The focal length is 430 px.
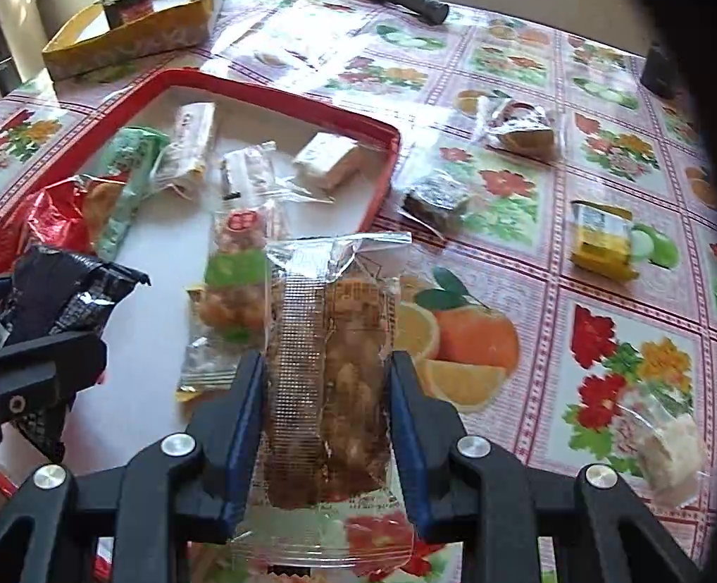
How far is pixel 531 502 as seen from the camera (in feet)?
0.220

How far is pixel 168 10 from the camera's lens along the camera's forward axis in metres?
0.303

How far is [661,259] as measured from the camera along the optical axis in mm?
253

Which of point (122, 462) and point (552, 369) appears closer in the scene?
point (122, 462)

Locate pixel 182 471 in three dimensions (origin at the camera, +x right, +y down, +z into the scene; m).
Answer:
(-0.033, 0.035, 0.073)

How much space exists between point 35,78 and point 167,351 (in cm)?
39.3

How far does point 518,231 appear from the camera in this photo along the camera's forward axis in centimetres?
26.4

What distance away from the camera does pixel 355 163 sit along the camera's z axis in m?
0.267

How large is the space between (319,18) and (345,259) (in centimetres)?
42.2

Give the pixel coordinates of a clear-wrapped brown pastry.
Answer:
(334, 399)

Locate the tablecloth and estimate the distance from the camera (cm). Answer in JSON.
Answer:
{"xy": [644, 357], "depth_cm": 20.9}

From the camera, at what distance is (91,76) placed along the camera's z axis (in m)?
0.324

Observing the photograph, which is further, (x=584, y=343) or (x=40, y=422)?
(x=584, y=343)

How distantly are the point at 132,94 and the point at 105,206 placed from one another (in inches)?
4.94

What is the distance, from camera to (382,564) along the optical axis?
6.02 inches

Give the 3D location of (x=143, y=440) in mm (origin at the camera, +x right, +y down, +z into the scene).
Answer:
(-96, 70, 172)

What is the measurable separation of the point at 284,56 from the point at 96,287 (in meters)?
0.341

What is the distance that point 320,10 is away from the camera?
17.14 inches

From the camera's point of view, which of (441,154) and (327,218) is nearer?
(327,218)
